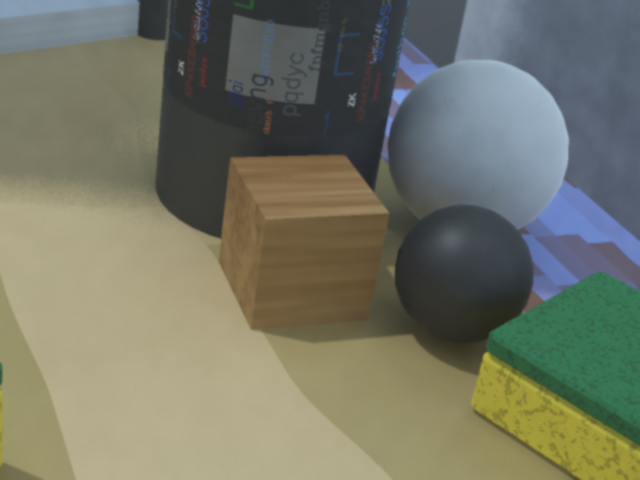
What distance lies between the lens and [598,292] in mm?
307

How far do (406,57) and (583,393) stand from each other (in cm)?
29.3

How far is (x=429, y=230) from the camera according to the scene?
30.5 cm

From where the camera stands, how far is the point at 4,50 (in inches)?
18.06

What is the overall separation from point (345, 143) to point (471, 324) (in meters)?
0.07

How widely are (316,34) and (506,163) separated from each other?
0.07 m

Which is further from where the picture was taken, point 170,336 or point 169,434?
point 170,336

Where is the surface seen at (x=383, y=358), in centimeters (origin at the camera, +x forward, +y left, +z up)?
(30.9, -1.8, -3.3)

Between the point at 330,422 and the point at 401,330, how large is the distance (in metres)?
0.05

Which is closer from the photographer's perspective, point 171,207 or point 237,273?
point 237,273

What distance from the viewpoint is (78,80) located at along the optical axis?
44.6 cm

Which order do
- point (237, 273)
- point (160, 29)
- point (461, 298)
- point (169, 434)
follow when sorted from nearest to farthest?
point (169, 434), point (461, 298), point (237, 273), point (160, 29)

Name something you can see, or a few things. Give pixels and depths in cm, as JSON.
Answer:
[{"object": "ball", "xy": [478, 142], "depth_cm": 33.8}]

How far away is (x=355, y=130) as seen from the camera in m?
0.34

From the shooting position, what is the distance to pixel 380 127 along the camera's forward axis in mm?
355

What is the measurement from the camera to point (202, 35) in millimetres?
326

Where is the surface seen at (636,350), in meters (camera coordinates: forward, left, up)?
(0.284, -0.082, -0.029)

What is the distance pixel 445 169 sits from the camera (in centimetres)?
34.2
